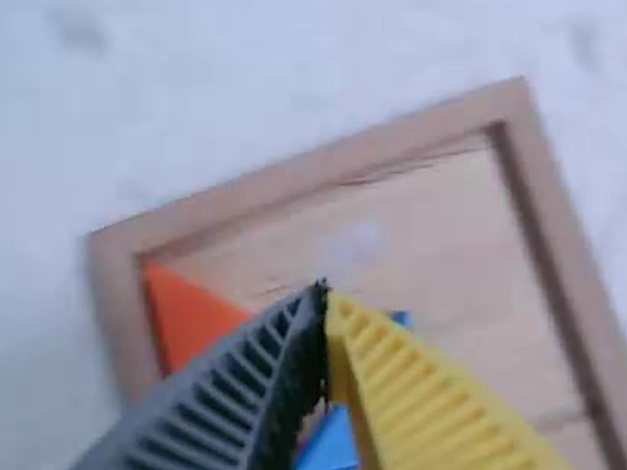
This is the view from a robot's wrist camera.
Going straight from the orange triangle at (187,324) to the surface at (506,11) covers 0.138 m.
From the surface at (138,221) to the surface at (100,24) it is 0.068 m.
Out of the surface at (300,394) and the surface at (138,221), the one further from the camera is the surface at (138,221).
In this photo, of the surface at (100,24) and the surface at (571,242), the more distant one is the surface at (100,24).
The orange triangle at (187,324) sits 0.213 m from the camera.
